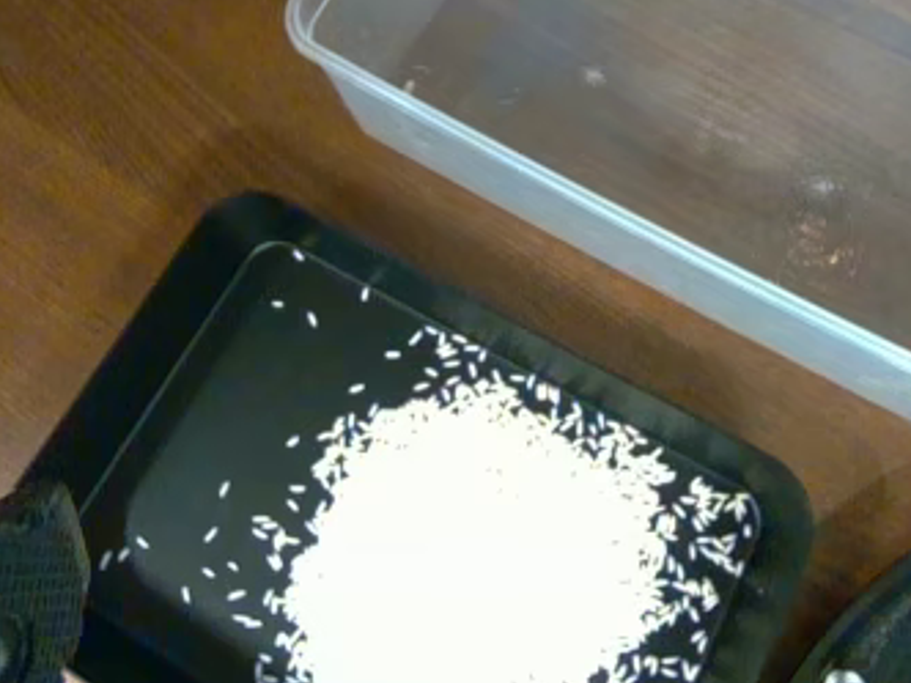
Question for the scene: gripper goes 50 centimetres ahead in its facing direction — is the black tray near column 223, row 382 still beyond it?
no
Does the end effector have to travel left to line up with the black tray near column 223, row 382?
yes
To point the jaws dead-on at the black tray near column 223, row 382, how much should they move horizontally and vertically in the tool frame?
12.9 centimetres left; 16.5 centimetres down
